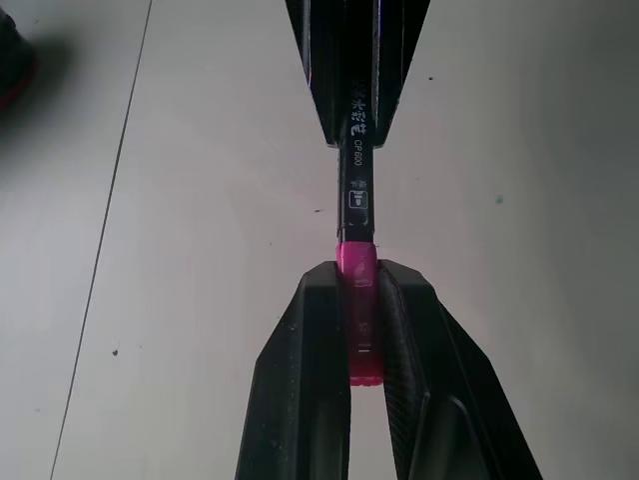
- What depth would a depth sensor at the camera report for the spot at (x=348, y=128)? I need it in cm.
- 9.7 cm from the camera.
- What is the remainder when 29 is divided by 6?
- The remainder is 5.
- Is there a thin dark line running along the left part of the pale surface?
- Yes, there is.
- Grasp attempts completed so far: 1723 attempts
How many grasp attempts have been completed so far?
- A total of 1723 attempts have been completed so far.
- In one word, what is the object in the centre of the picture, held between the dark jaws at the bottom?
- Marker
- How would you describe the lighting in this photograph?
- The lighting is rather dim and uneven, with the dark jaws standing out against a greyish surface.
